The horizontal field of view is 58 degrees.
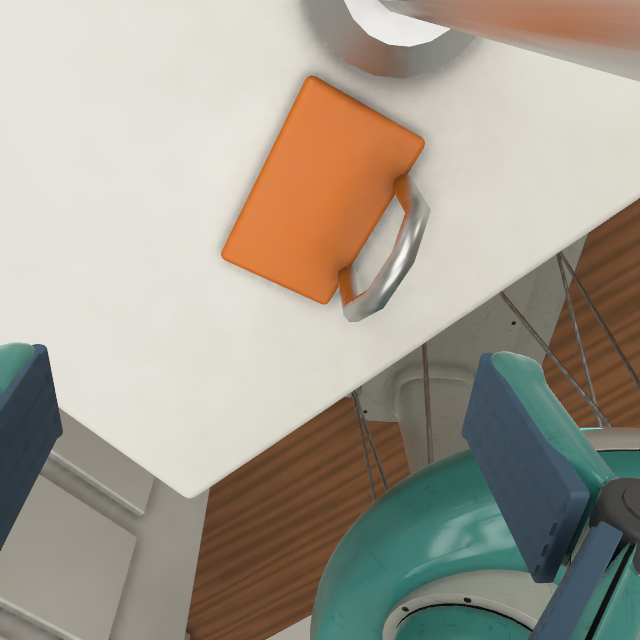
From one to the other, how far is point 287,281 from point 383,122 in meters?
0.102

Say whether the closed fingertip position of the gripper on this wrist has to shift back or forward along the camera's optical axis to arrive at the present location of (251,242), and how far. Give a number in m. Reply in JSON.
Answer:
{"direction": "forward", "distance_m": 0.183}

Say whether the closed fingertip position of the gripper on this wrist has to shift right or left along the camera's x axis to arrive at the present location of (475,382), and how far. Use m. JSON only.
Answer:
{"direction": "right", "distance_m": 0.048}

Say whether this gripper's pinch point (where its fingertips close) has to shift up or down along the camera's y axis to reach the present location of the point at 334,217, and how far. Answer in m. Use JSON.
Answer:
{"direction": "up", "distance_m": 0.072}

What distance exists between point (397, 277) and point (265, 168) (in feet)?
0.310

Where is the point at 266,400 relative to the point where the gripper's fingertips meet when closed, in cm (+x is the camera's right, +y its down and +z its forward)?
(-2.4, 3.8, 24.9)

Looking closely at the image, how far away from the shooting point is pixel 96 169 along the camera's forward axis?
0.302 m

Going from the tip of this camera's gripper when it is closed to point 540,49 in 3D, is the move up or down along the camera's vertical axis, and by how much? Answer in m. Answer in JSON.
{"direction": "up", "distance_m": 0.060}

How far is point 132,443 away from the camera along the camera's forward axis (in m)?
0.398

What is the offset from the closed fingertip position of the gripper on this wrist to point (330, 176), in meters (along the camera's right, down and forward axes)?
(0.017, -0.092, 0.166)

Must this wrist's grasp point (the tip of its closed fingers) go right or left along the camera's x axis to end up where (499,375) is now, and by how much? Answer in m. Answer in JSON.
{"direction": "right", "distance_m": 0.051}

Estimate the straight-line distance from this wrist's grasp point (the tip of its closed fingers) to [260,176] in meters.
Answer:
0.190

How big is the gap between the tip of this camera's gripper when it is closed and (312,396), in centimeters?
25.1

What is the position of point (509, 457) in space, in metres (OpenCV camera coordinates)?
(0.039, 0.028, 0.117)

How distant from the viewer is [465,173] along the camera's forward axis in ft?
1.019

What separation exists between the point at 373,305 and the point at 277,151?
96mm

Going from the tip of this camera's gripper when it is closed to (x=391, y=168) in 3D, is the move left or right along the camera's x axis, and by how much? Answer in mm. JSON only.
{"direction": "right", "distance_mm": 49}

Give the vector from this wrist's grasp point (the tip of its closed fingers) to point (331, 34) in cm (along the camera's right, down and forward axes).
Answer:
(1.7, -14.4, 12.2)

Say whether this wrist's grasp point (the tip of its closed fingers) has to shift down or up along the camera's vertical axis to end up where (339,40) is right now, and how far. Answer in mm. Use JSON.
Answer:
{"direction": "up", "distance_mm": 142}

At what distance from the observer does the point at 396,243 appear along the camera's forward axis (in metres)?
0.261
